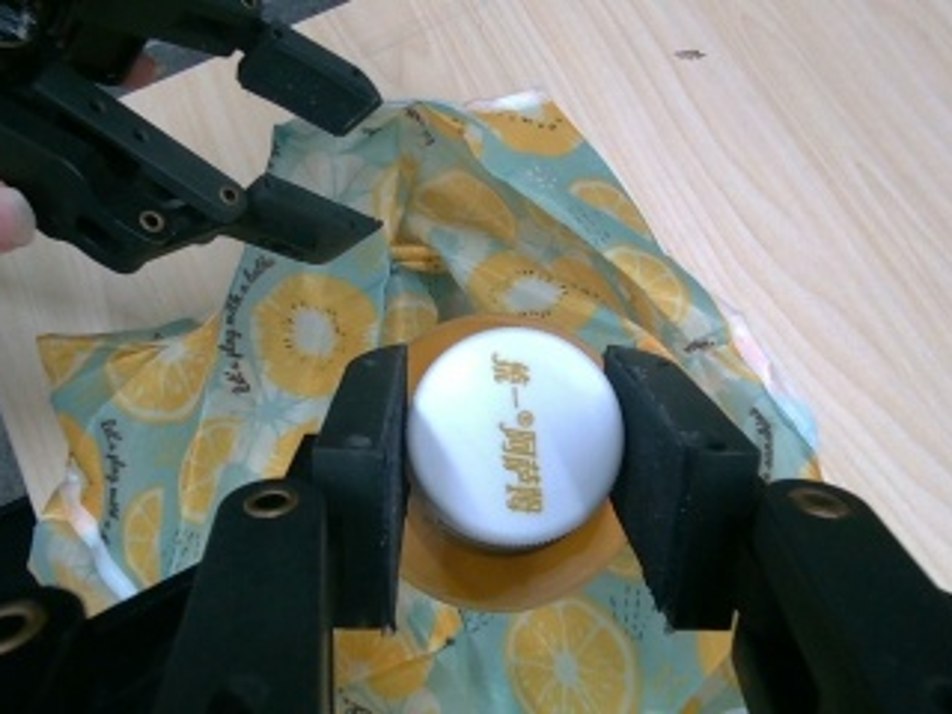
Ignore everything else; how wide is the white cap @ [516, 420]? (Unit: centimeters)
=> 3.0 cm
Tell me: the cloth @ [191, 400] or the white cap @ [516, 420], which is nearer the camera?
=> the white cap
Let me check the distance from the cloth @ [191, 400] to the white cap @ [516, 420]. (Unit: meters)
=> 0.164 m
